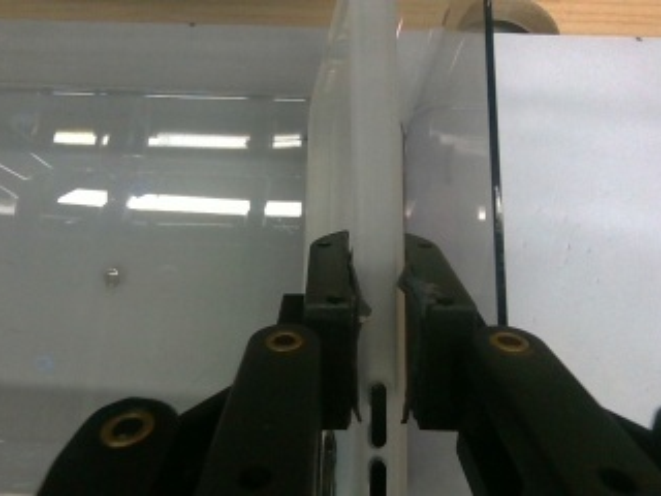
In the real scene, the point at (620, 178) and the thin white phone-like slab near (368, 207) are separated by 152 mm, point to point.
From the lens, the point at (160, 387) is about 167 mm away.
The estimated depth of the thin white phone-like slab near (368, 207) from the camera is 85 mm.
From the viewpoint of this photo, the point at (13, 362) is 169 mm away.
